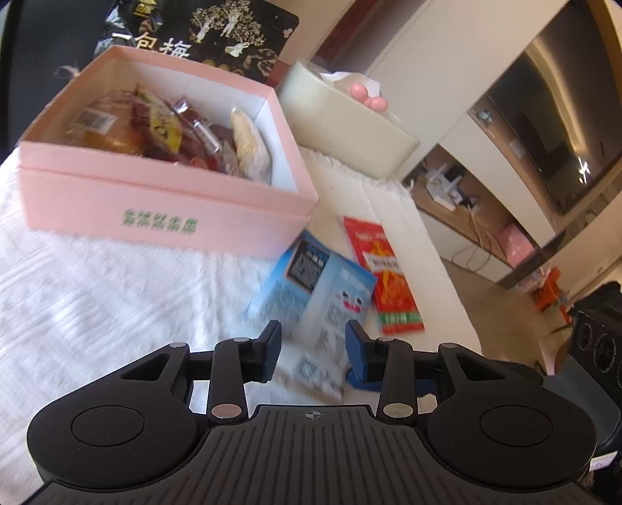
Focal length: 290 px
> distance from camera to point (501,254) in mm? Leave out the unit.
1914
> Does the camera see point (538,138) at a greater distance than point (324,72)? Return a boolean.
true
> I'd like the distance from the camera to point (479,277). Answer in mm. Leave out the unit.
2031
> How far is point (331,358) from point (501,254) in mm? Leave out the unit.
2247
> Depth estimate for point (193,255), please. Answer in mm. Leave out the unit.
188
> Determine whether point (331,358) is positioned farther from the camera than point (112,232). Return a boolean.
true
